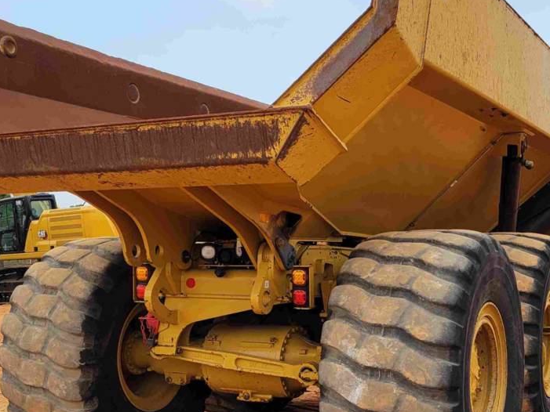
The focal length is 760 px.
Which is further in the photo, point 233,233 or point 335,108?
point 233,233

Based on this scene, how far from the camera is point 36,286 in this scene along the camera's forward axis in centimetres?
399

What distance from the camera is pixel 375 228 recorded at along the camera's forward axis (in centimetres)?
407

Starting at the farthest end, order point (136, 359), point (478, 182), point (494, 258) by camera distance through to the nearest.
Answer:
point (478, 182) > point (136, 359) > point (494, 258)

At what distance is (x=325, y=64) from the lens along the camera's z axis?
2602 mm

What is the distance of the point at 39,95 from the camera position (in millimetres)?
3660

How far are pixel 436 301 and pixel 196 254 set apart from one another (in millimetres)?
1425

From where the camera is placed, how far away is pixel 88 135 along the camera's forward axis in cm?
299

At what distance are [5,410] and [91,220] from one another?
1002cm

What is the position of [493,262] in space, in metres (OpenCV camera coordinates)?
(0.97, 0.25, 3.34)

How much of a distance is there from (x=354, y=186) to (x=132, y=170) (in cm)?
109

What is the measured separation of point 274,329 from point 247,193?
79 centimetres

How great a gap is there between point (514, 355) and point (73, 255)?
233 centimetres

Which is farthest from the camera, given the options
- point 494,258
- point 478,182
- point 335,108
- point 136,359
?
point 478,182

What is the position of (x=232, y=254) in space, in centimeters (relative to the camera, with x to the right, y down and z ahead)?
(-21, 24, 379)

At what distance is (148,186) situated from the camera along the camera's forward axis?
3071 mm

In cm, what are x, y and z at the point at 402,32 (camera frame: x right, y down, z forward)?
(43, -57, 258)

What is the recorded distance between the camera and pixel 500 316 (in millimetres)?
3512

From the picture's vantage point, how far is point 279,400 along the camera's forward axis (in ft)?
16.9

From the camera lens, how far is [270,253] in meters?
3.44

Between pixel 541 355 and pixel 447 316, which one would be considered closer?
pixel 447 316

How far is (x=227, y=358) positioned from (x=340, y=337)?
2.58 ft

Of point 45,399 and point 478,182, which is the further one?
point 478,182
